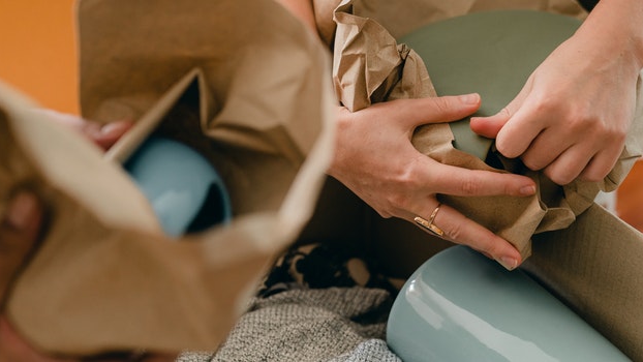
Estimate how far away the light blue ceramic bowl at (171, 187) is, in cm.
35.1
